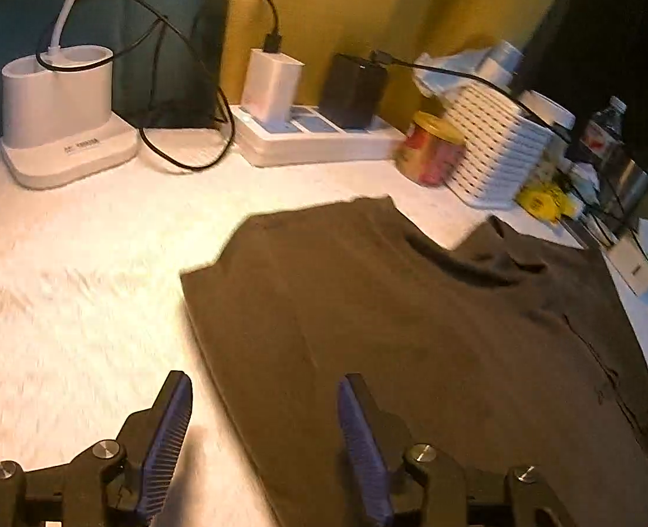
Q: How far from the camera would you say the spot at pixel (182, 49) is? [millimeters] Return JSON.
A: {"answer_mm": 242}
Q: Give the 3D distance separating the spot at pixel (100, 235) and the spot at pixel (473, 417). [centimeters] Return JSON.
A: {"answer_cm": 22.7}
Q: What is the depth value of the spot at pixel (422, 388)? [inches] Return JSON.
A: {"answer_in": 6.7}
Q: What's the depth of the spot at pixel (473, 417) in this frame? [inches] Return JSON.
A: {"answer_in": 6.7}
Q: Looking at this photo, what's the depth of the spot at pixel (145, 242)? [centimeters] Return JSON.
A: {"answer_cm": 17.9}
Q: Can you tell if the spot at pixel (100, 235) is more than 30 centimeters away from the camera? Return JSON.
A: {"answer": false}
